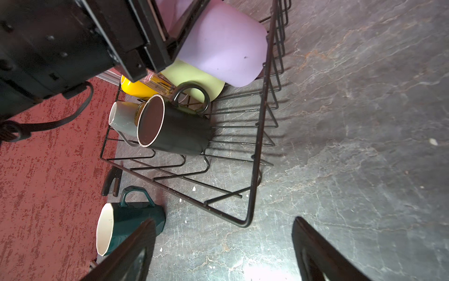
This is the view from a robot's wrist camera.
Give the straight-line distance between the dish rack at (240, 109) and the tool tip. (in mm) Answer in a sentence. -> From the fingertips, the distance to the dish rack at (240, 109) comes to 224 mm.
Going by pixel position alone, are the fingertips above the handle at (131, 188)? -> No.
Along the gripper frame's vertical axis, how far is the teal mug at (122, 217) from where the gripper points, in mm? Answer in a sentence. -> The TCP, moving up or down in the gripper frame to center on the teal mug at (122, 217), needs to go 166 mm down.
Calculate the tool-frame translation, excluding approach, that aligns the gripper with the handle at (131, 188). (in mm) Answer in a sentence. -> To center the handle at (131, 188) on the tool axis, the gripper moves 181 mm left and 137 mm down.
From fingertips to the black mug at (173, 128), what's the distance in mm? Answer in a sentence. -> From the end effector fingertips to the black mug at (173, 128) it is 164 mm.
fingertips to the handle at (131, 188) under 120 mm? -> no
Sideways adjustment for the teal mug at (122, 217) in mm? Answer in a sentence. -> In the left-right direction, the teal mug at (122, 217) is displaced from the claw by 186 mm left.
